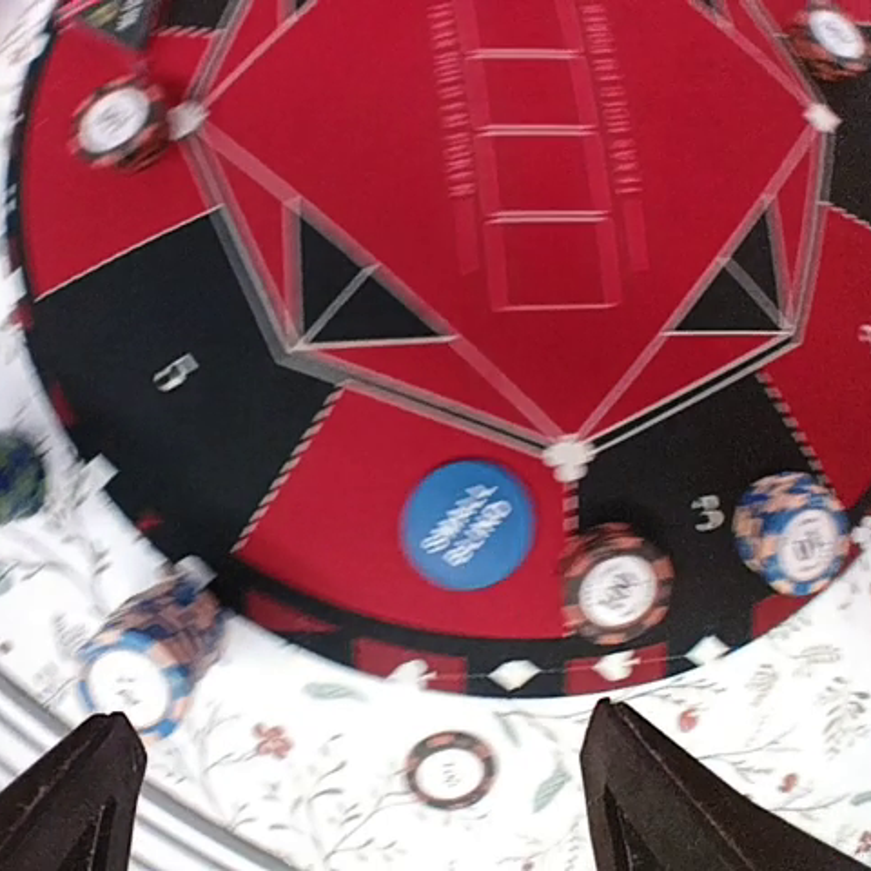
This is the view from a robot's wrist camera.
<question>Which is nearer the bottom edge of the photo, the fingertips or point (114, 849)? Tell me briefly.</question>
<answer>Point (114, 849) is nearer the bottom of the photo than the fingertips.</answer>
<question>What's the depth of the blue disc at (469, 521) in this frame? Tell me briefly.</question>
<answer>About 8.8 inches from the camera.</answer>
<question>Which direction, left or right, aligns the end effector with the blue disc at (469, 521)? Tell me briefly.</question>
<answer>Right!</answer>
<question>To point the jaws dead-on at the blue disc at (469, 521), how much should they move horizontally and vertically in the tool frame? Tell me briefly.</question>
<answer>It's 1.7 inches right and 1.5 inches down.</answer>
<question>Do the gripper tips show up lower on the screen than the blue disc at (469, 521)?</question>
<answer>Yes.</answer>
